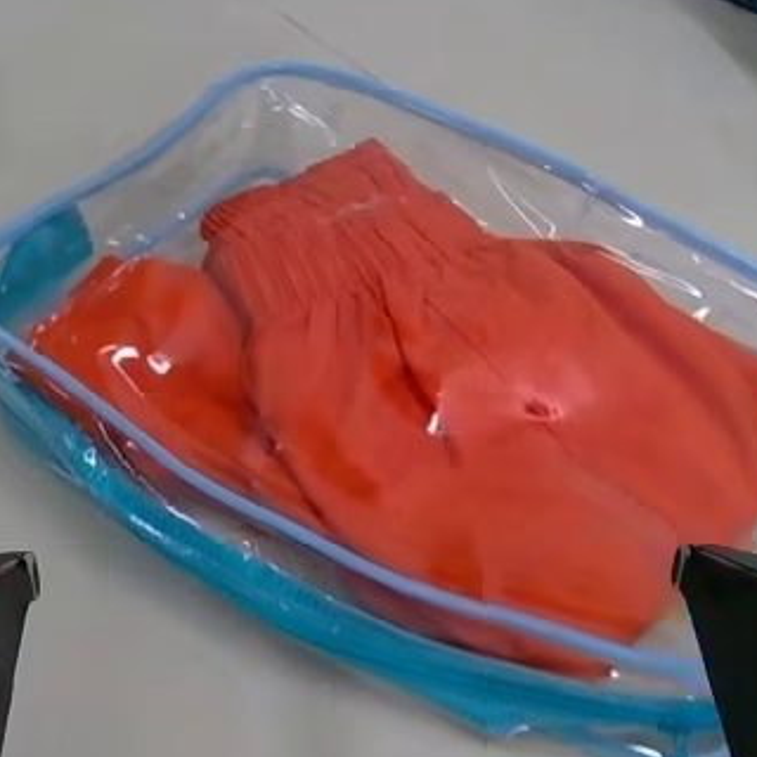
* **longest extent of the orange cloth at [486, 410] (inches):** 7.0
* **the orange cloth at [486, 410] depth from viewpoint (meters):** 0.263
